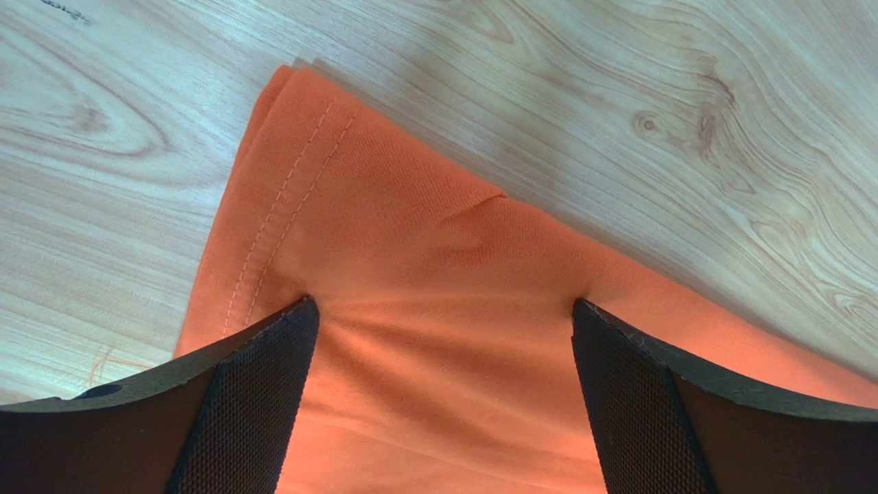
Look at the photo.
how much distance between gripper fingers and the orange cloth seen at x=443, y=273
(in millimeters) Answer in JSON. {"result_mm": 13}
